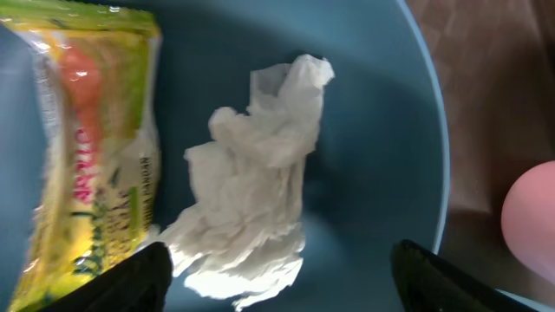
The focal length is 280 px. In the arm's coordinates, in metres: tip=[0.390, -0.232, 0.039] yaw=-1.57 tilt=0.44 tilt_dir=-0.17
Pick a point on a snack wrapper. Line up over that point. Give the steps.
Snack wrapper: pixel (93, 42)
Spot straight below the gripper: (274, 245)
Offset right in the image ≈ -0.067 m
Offset up in the image ≈ 0.074 m
Image right, in the arm's axes = (cos(yaw), sin(yaw)) = (cos(-1.57), sin(-1.57)) = (0.001, -1.000)
Image up, in the arm's axes = (-sin(yaw), cos(yaw)) = (1.000, 0.001)
Move = offset right × image right + offset up × image up = -0.067 × (0.001, -1.000) + 0.074 × (1.000, 0.001) = (0.074, 0.067) m
Target = tip + move = (0.390, -0.232) + (0.074, 0.067) = (0.464, -0.165) m
Length of the move = √(0.074² + 0.067²) = 0.100 m
Lined up already (within 0.02 m)? 0.100 ≥ 0.02, so no
